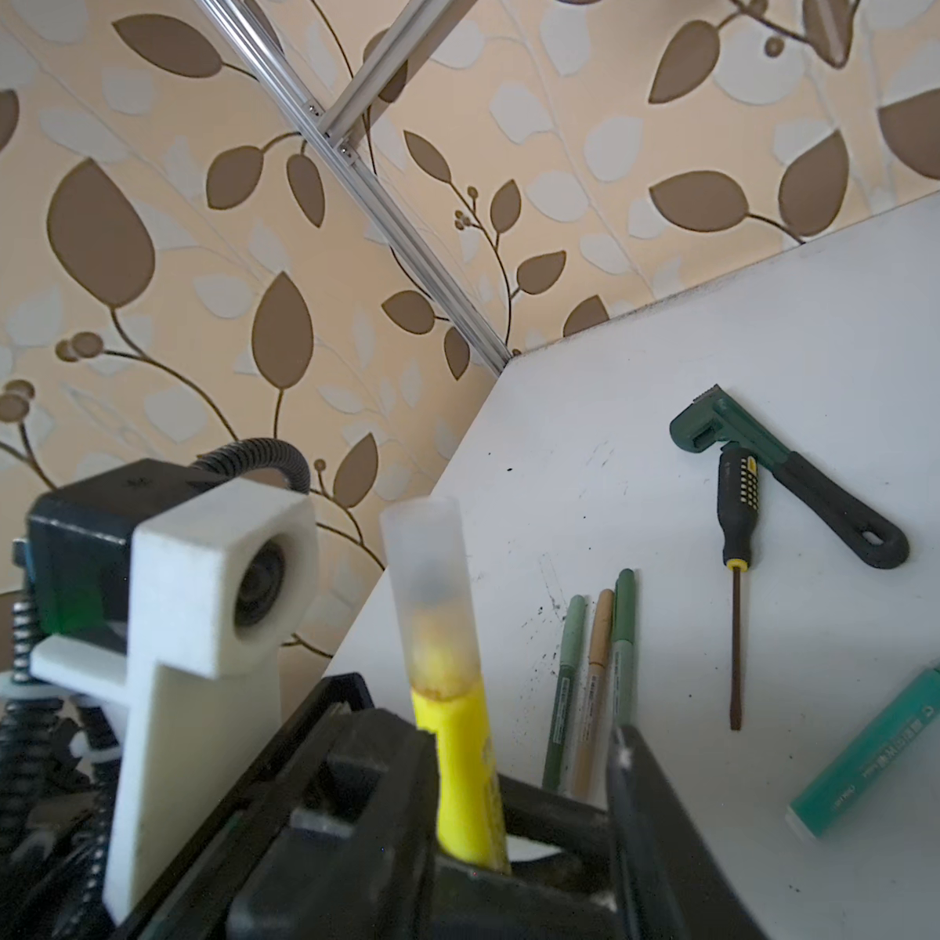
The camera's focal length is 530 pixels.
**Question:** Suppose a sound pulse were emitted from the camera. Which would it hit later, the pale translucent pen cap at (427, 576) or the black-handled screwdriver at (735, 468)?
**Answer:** the black-handled screwdriver

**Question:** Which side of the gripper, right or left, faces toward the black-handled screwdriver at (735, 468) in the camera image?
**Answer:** right

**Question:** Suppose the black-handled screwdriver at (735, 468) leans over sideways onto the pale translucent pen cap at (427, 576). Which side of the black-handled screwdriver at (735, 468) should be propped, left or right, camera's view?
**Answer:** left

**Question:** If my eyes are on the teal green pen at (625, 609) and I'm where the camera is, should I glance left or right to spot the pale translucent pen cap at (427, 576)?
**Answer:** left

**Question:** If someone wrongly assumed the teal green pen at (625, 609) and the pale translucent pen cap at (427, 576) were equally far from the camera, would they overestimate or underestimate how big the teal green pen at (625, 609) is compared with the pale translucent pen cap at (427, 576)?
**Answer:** underestimate

